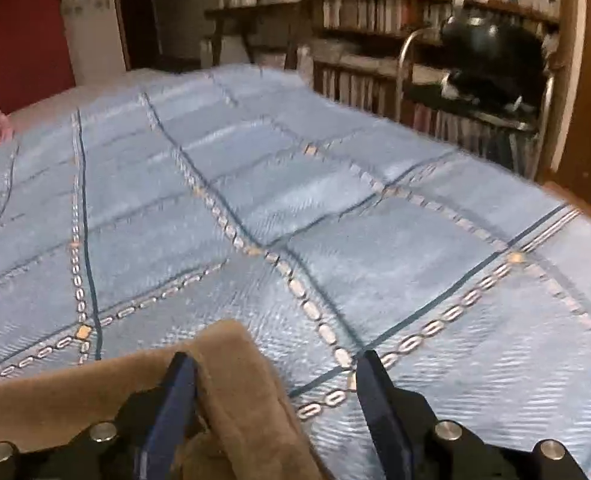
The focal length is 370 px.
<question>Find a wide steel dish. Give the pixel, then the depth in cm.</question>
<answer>Not in frame</answer>
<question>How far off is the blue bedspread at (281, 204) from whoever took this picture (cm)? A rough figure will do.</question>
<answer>31</answer>
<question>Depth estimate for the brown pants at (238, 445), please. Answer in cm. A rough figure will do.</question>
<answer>10</answer>
